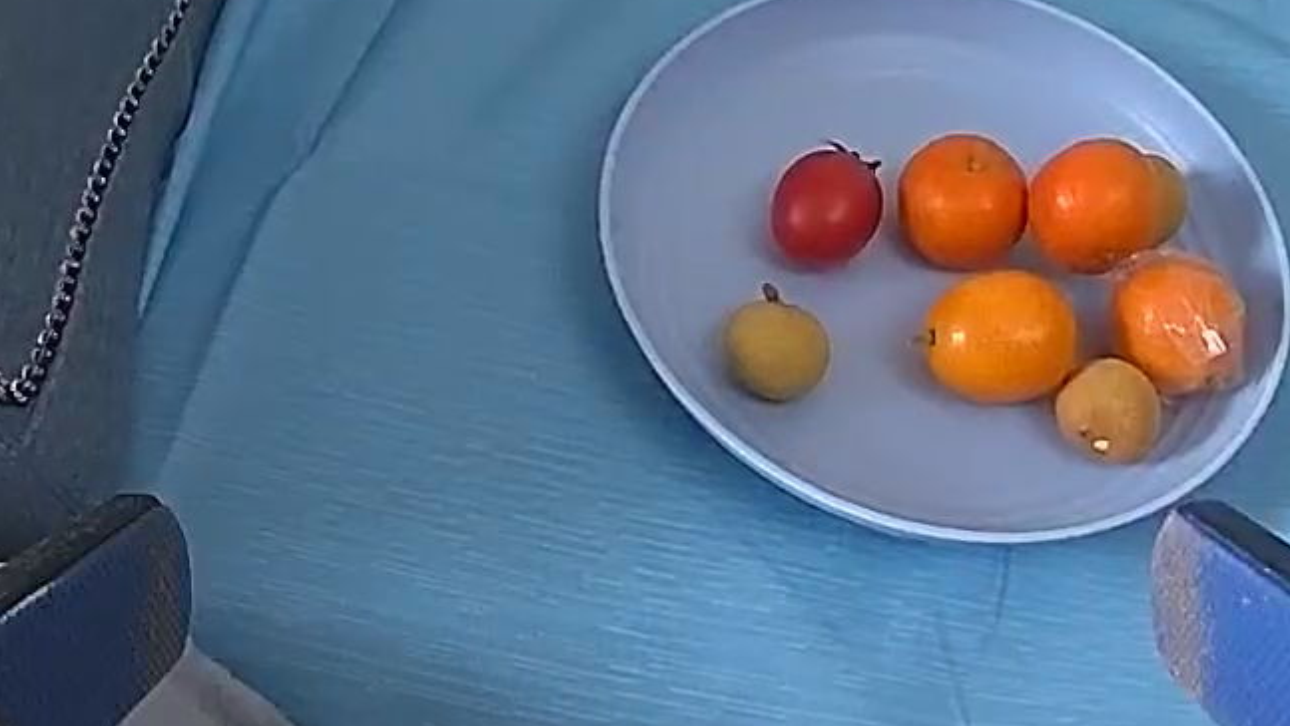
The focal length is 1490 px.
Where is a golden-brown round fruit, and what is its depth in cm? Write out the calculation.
Position in the image: (1003, 330)
Endpoints: (920, 337), (1077, 337)
Apparent size = 1077 - 920 = 157 px
True size ≈ 4.1 cm
Distance from the camera = focal length · true size / apparent size = 1490 · 4.1 / 157 = 38.9 cm
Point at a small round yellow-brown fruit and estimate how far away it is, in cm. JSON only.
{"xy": [1103, 409], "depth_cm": 36.6}
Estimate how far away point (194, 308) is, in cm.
39.6
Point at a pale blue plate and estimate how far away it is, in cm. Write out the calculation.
Position in the image: (882, 68)
Endpoints: (599, 221), (1289, 298)
Apparent size = √((1289 - 599)² + (298 - 221)²) = 694 px
True size ≈ 19.4 cm
Distance from the camera = focal length · true size / apparent size = 1490 · 19.4 / 694 = 41.7 cm
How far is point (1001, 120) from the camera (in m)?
0.448
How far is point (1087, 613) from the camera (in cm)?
35.1
